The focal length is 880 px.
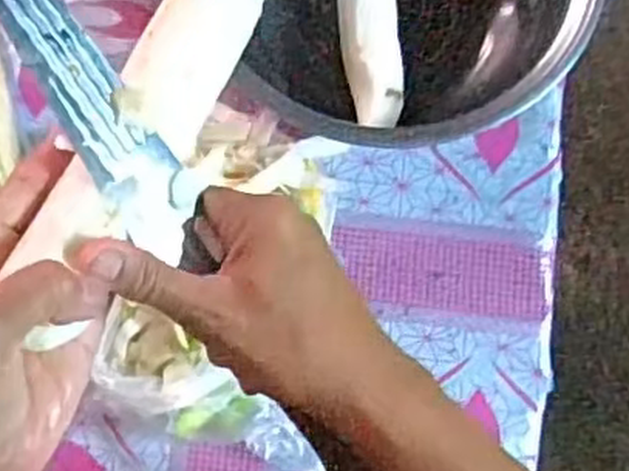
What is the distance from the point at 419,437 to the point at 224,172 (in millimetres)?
311

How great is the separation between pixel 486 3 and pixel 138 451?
0.41 meters

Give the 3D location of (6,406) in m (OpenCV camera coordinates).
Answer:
(-0.108, 0.060, 0.298)

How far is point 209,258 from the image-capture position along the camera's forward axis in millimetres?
364

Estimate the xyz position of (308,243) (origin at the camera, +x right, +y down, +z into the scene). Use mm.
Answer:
(-3, 3, 354)

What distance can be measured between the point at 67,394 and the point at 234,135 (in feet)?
1.04

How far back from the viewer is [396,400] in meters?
0.34

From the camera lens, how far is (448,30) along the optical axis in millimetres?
686

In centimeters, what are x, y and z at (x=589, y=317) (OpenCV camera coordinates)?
(40.1, 12.1, 134.9)

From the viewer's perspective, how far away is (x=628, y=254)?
1333 mm

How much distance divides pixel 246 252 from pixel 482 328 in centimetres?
33.1

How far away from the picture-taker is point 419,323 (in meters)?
0.64

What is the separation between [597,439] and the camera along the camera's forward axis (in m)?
1.33

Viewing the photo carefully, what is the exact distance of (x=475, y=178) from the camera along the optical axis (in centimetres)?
66.1

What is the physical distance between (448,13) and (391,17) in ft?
0.19

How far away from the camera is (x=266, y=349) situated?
13.16 inches

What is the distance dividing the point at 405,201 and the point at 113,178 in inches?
13.44

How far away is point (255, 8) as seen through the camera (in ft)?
1.37
